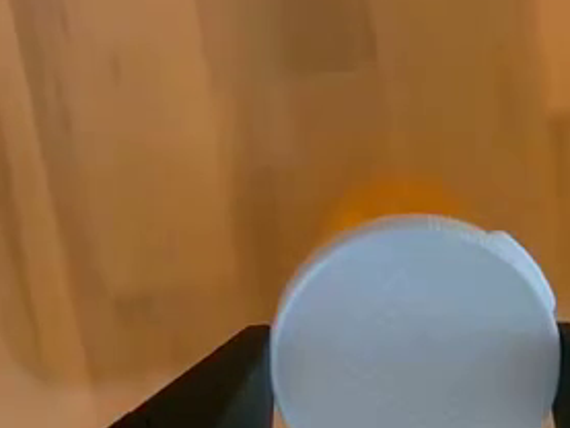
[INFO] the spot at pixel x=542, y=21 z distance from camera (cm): 17
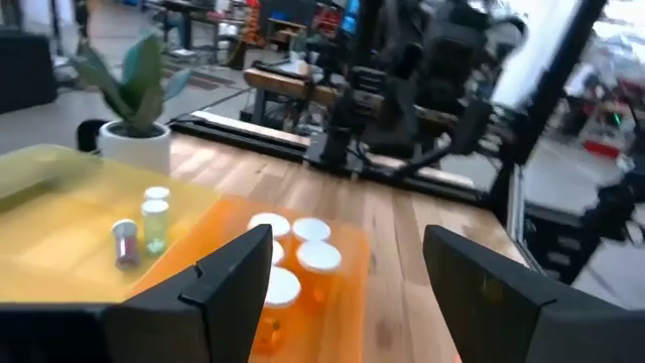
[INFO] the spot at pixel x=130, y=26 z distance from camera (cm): 471
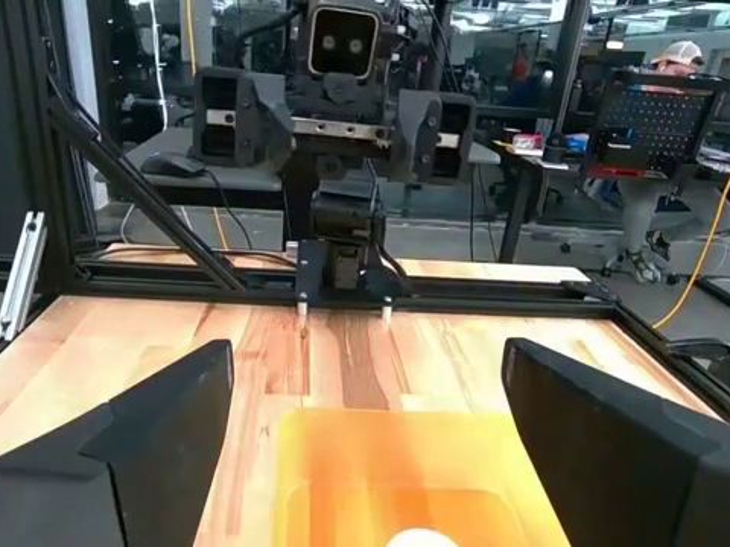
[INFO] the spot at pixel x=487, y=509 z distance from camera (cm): 37
